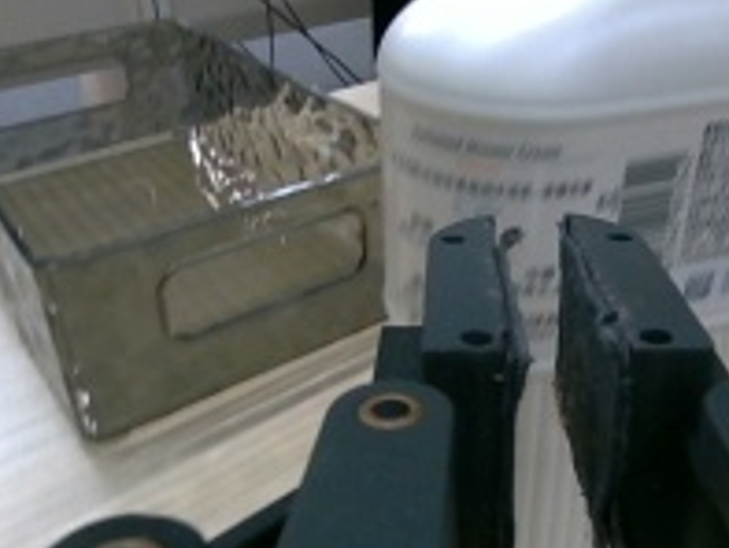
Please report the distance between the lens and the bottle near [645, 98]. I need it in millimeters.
129

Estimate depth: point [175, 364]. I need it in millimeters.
307

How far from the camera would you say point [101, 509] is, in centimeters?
28.7

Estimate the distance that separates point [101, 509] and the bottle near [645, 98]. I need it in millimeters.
233

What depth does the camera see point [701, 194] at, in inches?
5.6

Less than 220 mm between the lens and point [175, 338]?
no

